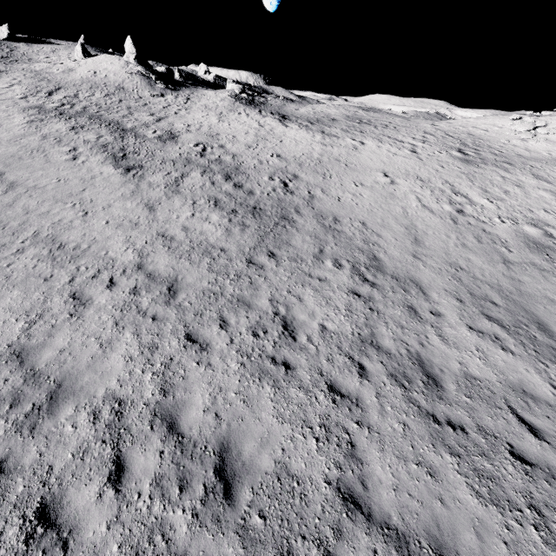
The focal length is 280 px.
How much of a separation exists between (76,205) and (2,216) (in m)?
2.65

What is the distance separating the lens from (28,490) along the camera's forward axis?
4.77 meters

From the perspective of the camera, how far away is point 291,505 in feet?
16.4

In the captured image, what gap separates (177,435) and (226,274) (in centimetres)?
562

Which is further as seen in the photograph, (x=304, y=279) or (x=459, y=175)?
(x=459, y=175)

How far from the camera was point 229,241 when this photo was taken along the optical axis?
38.8 feet

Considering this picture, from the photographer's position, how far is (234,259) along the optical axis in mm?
10930

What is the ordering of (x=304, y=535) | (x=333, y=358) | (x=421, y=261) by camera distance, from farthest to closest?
(x=421, y=261) > (x=333, y=358) > (x=304, y=535)

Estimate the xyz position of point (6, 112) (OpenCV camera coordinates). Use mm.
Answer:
(-22339, -13618, 22875)

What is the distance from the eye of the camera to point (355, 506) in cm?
507

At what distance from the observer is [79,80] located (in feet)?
110

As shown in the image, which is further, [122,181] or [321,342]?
[122,181]

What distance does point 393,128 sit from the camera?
1256 inches

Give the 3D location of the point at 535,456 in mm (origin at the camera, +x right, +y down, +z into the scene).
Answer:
(5693, 3946, 6145)

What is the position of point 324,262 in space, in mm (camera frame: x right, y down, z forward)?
(1906, -623, 11398)

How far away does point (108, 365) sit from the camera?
6855 millimetres

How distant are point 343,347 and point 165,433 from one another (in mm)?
5011

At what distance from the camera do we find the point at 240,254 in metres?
11.2

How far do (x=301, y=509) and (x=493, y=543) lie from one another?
11.0 feet

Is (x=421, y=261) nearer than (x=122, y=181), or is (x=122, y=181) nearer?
(x=421, y=261)

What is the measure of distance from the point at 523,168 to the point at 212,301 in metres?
28.3

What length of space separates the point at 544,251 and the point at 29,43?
263 feet

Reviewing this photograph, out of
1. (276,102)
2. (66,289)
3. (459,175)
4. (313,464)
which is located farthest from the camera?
(276,102)
